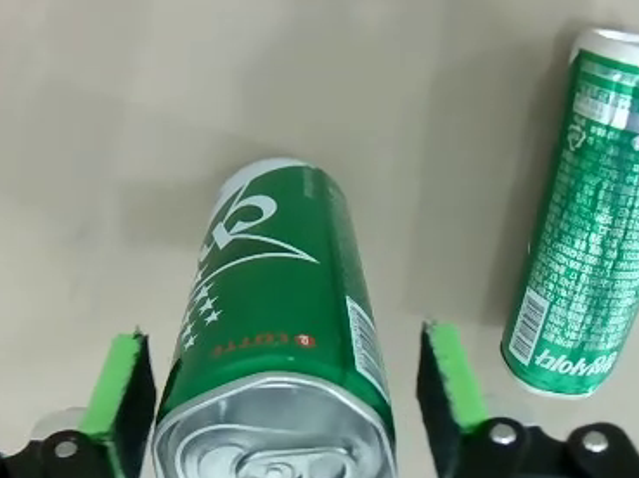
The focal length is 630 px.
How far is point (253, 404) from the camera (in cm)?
10.5
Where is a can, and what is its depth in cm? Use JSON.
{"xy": [272, 445], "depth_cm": 10.7}
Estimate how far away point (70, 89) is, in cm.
22.2
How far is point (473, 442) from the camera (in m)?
0.10
